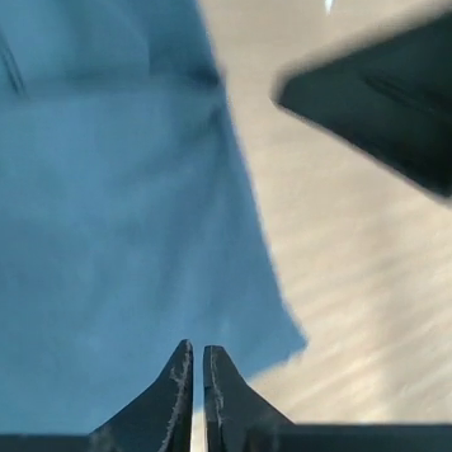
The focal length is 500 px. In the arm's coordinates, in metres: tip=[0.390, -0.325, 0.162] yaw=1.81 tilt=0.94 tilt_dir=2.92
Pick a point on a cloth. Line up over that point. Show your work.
Cloth: at (39, 173)
Where the gripper would land: (82, 316)
Error right in the image ≈ -0.017 m
Error up in the image ≈ 0.069 m
Image right, in the arm's axes = (cos(yaw), sin(yaw)) = (cos(1.81), sin(1.81)) = (-0.237, 0.972)
Image up, in the arm's axes = (-sin(yaw), cos(yaw)) = (-0.972, -0.237)
Move = error right · image right + error up · image up = -0.017 · (-0.237, 0.972) + 0.069 · (-0.972, -0.237) = (-0.063, -0.033) m
Target = tip + move = (0.390, -0.325) + (-0.063, -0.033) = (0.327, -0.358) m
Distance to move = √((-0.063)² + (-0.033)²) = 0.071 m
Lined up before moving (within 0.02 m)? 0.071 ≥ 0.02, so no
